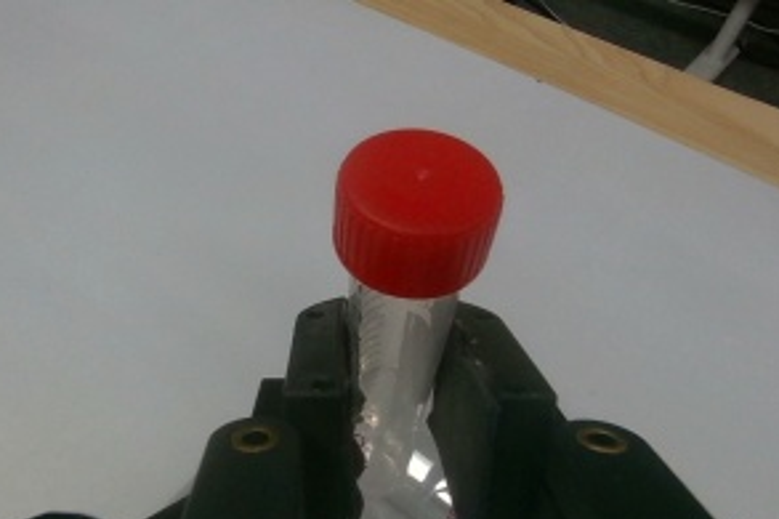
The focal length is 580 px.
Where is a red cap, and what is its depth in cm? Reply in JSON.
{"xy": [418, 208], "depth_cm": 5.5}
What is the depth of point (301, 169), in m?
0.257
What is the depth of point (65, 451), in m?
0.182
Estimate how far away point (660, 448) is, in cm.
18.6
